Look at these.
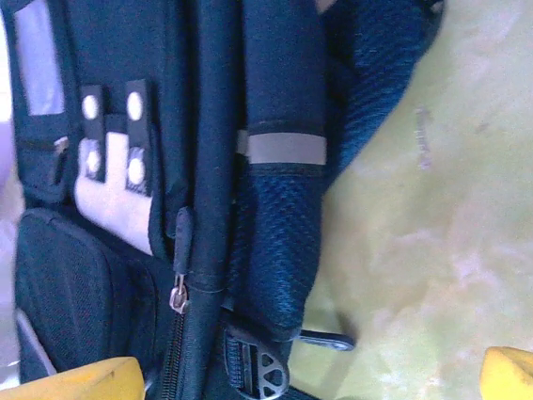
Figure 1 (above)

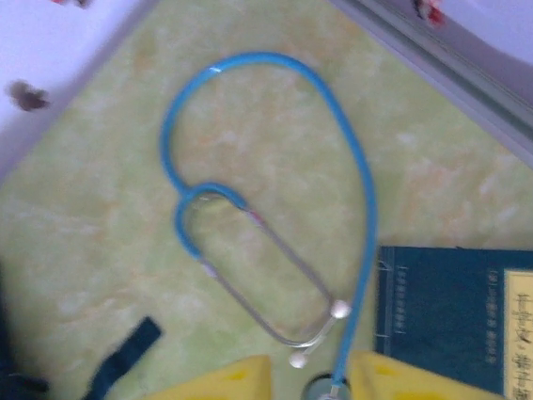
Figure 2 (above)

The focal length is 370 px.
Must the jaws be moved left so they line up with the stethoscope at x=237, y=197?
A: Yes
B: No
A: Yes
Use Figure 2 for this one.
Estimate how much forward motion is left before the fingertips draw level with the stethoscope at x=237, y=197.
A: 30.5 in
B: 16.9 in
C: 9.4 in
C: 9.4 in
